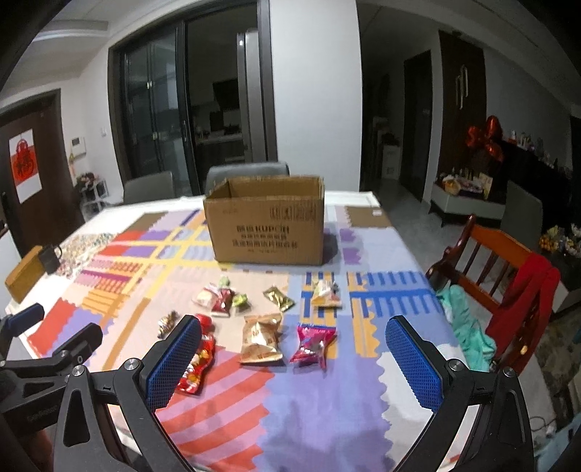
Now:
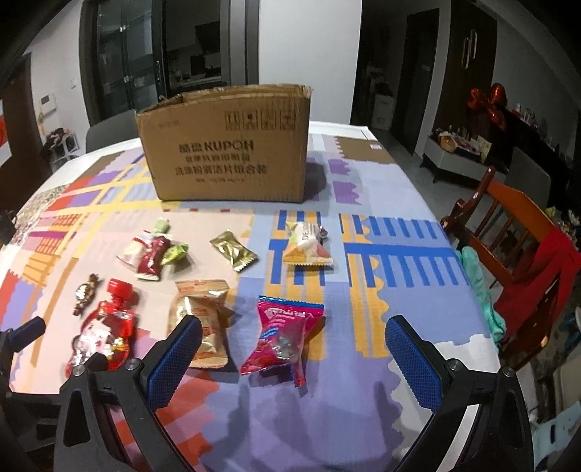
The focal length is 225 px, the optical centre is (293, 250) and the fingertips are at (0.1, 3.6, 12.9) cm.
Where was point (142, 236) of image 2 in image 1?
[209, 287]
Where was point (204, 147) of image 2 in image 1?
[255, 229]
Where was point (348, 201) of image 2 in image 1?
[353, 262]
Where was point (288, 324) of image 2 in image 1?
[315, 336]
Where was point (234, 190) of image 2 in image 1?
[274, 258]
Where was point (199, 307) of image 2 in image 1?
[264, 328]
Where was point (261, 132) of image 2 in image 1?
[294, 221]
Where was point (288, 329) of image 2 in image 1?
[315, 338]
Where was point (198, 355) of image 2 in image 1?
[264, 354]
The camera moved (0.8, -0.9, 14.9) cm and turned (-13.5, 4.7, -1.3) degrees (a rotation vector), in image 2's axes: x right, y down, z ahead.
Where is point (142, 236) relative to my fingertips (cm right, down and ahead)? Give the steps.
In image 1: (209, 287)
Lens distortion: too large to triangulate
Depth by eye ~ 25.4 cm
Right of the camera ~ -20.6 cm
Down from the camera ~ -1.9 cm
From the fingertips = (right, down, depth) - fingertips = (-20.6, -1.9, 25.4) - (0.1, 3.6, 12.9) = (-20.7, -5.5, 12.5) cm
Between the fingers? no
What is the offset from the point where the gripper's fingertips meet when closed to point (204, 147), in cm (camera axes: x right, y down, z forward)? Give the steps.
In image 1: (255, 229)
Lens distortion: too large to triangulate
Depth by eye ~ 24.0 cm
Right of the camera ~ -11.0 cm
Down from the camera ~ -12.6 cm
From the fingertips = (right, down, depth) - fingertips = (-11.0, -12.6, 24.0) - (0.1, 3.6, 12.9) = (-11.1, -16.2, 11.1) cm
Between the fingers? no
